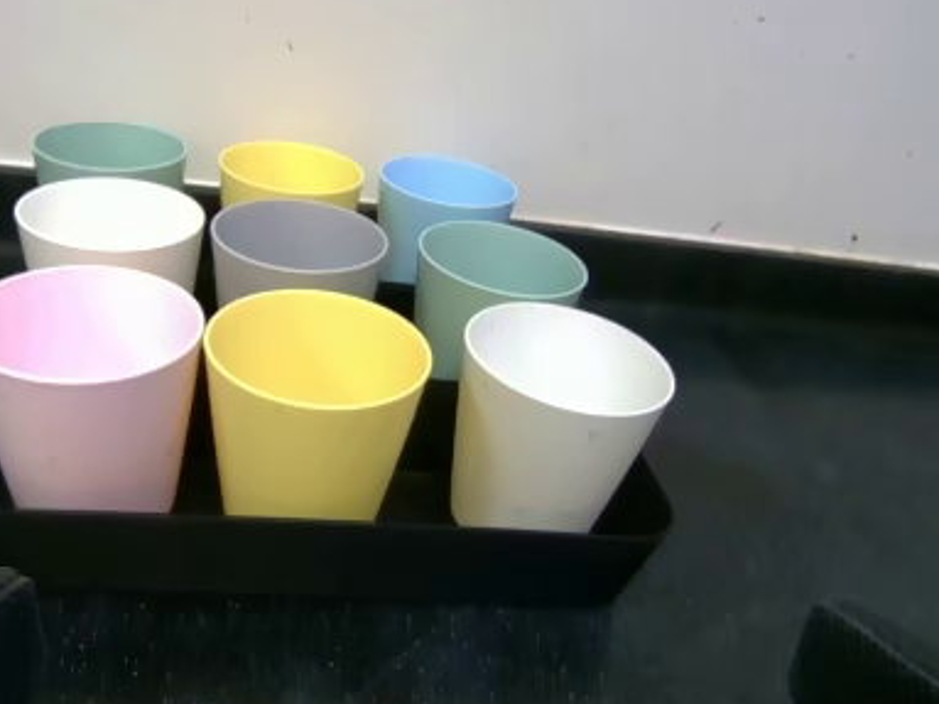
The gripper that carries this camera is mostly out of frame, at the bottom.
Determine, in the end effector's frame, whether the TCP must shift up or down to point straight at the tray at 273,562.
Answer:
down
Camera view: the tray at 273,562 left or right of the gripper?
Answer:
left
